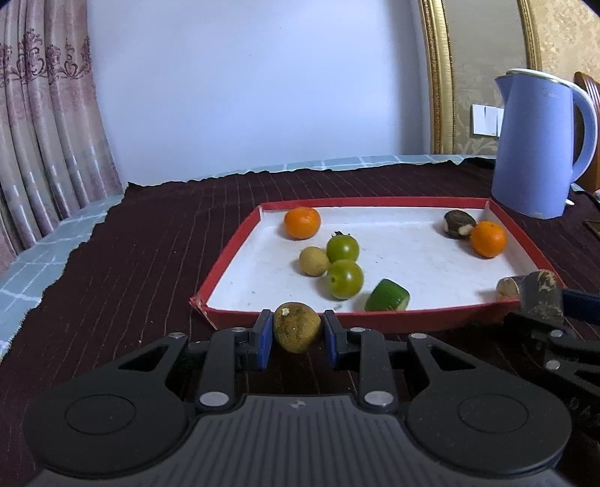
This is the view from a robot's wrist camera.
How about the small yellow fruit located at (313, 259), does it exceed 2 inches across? no
